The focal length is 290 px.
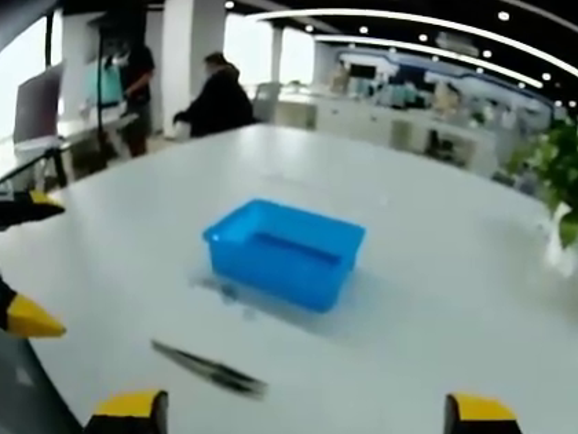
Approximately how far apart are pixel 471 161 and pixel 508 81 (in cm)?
301.1

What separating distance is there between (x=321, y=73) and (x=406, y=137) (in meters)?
2.95

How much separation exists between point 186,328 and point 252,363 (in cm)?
8.4

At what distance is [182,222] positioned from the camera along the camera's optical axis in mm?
480

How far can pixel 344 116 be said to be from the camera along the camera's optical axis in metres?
2.69

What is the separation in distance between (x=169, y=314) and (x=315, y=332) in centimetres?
16.4

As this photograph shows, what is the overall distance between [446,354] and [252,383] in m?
0.21

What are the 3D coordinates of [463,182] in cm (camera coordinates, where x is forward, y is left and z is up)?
(79.7, -54.5, 12.3)

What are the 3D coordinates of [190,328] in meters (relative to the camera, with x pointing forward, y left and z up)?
(0.280, 0.106, -0.116)

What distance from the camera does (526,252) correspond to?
1.488 ft

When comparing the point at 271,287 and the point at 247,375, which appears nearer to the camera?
the point at 247,375

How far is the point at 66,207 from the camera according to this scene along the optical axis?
53.5 centimetres

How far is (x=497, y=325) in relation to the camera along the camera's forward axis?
0.29 m

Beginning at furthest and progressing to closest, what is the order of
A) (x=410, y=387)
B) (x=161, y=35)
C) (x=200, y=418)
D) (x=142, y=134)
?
(x=161, y=35) → (x=142, y=134) → (x=410, y=387) → (x=200, y=418)

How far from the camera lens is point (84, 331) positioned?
0.25m

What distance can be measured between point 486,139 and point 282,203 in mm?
2385

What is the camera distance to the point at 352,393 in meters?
0.22

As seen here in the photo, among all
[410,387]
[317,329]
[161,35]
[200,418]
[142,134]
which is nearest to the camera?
[200,418]

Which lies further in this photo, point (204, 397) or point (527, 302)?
point (527, 302)

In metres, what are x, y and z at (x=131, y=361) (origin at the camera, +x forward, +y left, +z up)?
(0.232, 0.160, -0.138)

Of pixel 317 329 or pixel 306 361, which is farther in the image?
pixel 317 329

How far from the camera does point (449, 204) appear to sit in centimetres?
62.1

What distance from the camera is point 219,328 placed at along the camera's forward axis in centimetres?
28.2
